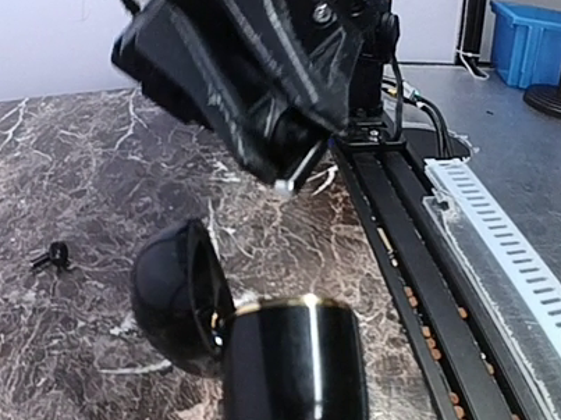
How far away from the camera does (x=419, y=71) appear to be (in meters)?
0.699

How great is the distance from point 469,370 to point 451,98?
450 mm

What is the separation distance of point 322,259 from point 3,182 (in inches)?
12.89

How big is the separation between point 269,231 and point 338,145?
0.509 feet

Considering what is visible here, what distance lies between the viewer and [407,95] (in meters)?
0.558

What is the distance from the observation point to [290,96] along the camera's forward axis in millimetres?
117

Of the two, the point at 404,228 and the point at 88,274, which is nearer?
the point at 88,274

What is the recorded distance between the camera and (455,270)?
31.9cm

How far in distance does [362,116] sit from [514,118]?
21.1 cm

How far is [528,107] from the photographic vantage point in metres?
0.590

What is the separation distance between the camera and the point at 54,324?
276 millimetres

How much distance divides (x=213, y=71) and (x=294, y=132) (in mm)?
33

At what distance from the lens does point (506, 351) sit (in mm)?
256

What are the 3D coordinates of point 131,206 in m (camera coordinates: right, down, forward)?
(-0.126, -0.003, 0.391)

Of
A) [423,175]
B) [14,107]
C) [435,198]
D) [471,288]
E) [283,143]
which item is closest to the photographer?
[283,143]

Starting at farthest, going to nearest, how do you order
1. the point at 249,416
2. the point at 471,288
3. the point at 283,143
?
the point at 471,288 > the point at 283,143 > the point at 249,416

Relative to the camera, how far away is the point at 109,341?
26.7 cm

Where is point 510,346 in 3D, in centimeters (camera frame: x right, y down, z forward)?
(13.7, 8.3, 25.7)

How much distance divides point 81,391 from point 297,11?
0.723 ft

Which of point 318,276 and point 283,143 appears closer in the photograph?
point 283,143

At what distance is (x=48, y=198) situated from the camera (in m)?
0.401

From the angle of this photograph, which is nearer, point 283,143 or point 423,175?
point 283,143

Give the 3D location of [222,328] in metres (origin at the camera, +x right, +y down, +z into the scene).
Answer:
(-0.011, 0.022, 0.087)
